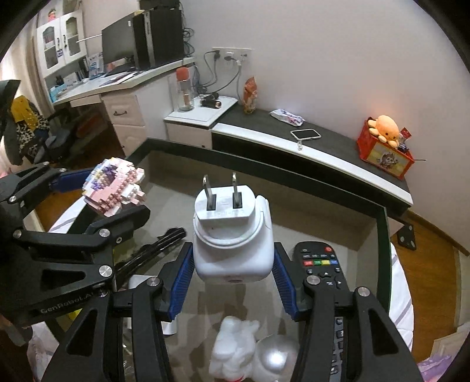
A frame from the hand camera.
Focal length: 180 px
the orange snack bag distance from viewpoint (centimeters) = 87.5
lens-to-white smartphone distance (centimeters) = 84.2
